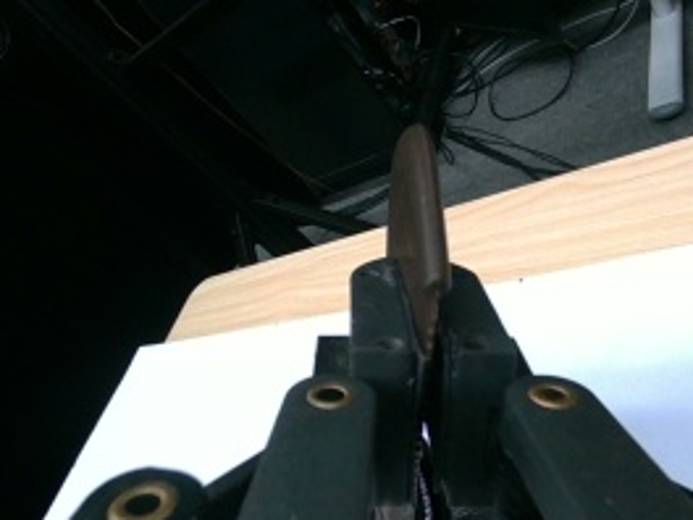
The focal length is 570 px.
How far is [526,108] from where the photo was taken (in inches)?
61.58

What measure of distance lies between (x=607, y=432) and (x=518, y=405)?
0.011m

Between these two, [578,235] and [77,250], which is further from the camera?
[77,250]

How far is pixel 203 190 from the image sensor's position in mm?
1481

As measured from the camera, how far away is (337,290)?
0.446 metres

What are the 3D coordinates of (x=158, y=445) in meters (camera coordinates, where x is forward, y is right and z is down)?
(0.433, -0.142, 0.141)

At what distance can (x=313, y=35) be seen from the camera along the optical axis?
1.414 metres

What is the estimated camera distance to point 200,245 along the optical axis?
159.8cm

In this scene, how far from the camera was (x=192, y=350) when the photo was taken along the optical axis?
49.2 cm

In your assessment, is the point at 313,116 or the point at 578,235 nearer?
the point at 578,235

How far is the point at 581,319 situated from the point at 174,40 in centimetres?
114.0

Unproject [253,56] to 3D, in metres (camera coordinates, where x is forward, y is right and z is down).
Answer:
(1.441, -0.232, -0.508)

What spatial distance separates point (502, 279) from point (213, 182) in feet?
3.944

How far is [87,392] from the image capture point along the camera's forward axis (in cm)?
127.9

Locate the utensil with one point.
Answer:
(416,221)

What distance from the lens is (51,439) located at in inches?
47.15

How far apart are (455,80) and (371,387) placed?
1.944 m

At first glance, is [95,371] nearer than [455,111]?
Yes
